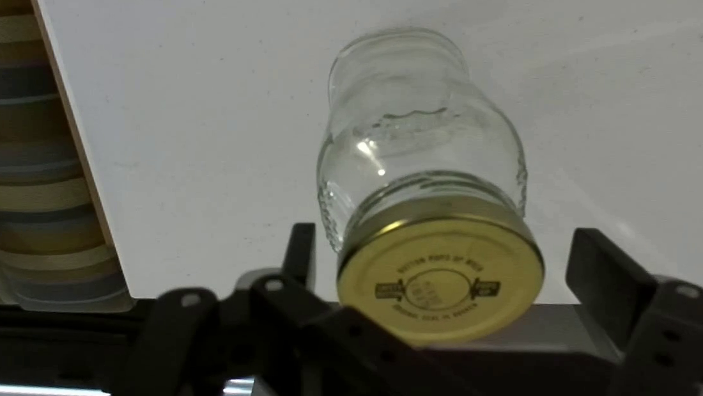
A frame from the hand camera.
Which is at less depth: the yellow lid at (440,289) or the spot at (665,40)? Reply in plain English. The yellow lid at (440,289) and the spot at (665,40) differ in depth, and the closer of them is the yellow lid at (440,289).
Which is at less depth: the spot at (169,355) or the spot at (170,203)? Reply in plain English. The spot at (169,355) and the spot at (170,203) differ in depth, and the closer of them is the spot at (169,355).
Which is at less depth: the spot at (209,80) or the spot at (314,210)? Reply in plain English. The spot at (209,80) and the spot at (314,210) differ in depth, and the closer of them is the spot at (209,80).
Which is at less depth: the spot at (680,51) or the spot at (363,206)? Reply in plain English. The spot at (680,51) and the spot at (363,206) differ in depth, and the closer of them is the spot at (363,206).
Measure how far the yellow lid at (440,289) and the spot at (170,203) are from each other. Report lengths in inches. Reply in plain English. Going straight from the yellow lid at (440,289) to the spot at (170,203) covers 9.6 inches.
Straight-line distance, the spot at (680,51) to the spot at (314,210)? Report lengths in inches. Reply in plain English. The Euclidean distance from the spot at (680,51) to the spot at (314,210) measures 10.1 inches.
